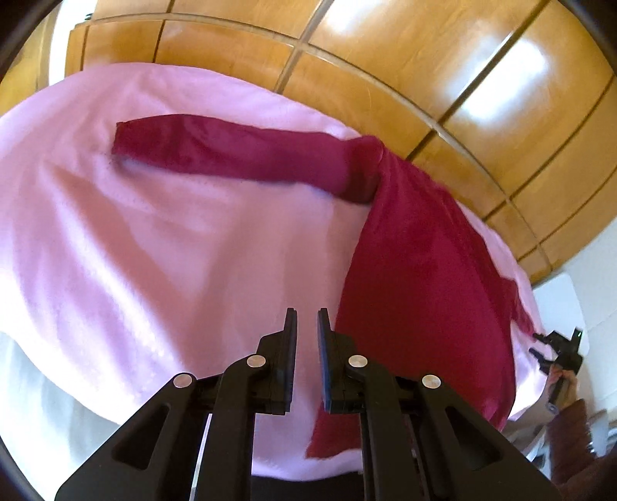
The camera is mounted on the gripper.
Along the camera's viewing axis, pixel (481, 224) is 64.6 cm out.
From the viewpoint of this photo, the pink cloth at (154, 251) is 17.3 cm away.
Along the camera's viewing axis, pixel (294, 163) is 29.4 cm out.
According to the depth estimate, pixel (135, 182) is 19.4 cm from the camera.
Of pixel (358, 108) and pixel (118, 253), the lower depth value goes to pixel (118, 253).
